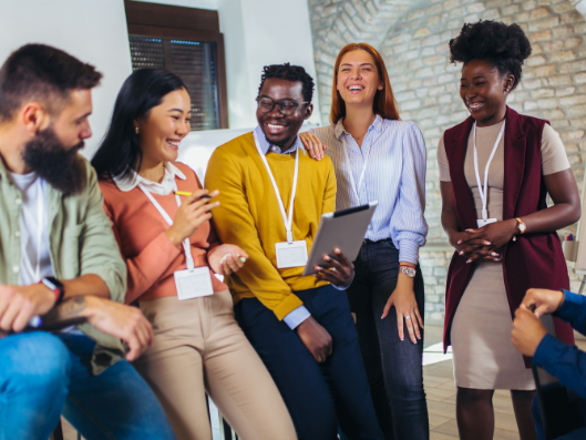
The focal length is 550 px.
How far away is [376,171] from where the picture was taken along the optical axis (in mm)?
2122

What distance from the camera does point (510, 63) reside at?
6.69ft

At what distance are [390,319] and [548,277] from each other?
1.89ft

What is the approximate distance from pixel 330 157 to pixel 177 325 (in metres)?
0.98

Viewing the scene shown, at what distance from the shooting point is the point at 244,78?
435 centimetres

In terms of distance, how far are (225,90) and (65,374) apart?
3.61 metres

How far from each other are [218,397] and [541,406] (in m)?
0.87

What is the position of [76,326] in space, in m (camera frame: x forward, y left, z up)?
(1.20, 0.47, -0.23)

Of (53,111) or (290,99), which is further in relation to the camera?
(290,99)

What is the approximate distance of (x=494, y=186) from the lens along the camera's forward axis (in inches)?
79.7

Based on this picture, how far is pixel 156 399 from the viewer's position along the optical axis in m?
1.36

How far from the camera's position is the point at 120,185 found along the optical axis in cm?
151

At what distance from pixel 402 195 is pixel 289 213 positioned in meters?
0.54

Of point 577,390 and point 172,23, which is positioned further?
point 172,23

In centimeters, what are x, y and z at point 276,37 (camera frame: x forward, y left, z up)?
(440, 13, 147)

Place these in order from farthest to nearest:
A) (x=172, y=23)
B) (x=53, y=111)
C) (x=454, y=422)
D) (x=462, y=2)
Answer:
(x=462, y=2) → (x=172, y=23) → (x=454, y=422) → (x=53, y=111)

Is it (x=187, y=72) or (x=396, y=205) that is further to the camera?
(x=187, y=72)

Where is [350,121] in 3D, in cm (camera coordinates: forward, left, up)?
(222, -23, 40)

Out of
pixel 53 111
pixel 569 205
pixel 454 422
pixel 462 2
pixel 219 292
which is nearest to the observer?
pixel 53 111

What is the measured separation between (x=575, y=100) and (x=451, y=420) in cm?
312

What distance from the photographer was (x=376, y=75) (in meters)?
2.14

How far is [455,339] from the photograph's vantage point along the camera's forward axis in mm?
2035

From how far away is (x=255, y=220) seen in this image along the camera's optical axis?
71.2 inches
